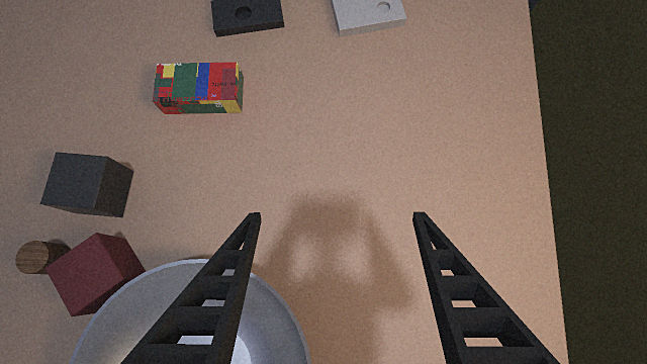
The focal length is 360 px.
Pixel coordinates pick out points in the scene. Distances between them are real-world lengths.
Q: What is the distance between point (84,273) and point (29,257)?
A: About 2.4 in.
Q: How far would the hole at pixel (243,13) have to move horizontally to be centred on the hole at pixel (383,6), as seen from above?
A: About 5.9 in.
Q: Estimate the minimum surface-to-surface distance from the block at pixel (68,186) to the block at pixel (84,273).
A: About 0.8 in.
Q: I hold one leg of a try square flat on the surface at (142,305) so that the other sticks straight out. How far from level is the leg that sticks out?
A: About 40 deg.
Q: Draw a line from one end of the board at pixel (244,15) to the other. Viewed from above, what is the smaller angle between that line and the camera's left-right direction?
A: About 9 deg.
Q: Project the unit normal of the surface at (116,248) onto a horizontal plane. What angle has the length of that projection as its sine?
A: About 90 deg.
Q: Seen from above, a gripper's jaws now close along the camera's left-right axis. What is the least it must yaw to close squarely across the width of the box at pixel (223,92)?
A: About 89 deg.
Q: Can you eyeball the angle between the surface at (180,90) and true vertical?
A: About 90 deg.
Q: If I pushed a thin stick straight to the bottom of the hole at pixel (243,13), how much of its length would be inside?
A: About 0.3 in.
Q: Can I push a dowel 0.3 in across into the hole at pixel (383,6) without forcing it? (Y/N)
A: Y.
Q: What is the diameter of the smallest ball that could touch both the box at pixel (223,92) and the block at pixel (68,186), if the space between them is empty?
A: About 2.5 in.
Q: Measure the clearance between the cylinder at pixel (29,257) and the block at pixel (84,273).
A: About 0.5 in.
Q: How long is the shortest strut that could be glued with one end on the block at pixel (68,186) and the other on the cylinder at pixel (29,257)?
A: About 1.1 in.
